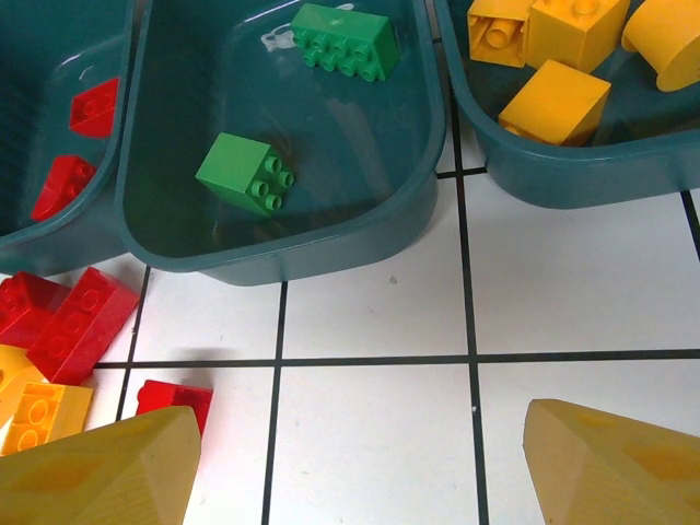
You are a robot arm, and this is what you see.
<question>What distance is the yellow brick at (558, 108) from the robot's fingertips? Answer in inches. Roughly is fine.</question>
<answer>About 7 inches straight-line.</answer>
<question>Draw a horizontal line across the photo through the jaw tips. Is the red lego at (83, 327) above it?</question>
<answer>Yes.</answer>
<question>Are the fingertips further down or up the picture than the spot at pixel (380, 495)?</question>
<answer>In the picture, the fingertips appear further up.</answer>
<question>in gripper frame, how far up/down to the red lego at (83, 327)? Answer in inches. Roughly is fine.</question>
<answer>Move the gripper 3 inches down.</answer>
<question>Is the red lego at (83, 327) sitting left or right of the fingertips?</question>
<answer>Going by the photo, left.</answer>
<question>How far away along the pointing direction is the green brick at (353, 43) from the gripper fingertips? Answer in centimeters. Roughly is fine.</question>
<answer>Around 22 centimeters forward.</answer>
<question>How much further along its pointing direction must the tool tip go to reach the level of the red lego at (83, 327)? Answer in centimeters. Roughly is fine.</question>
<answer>Approximately 14 centimeters.</answer>
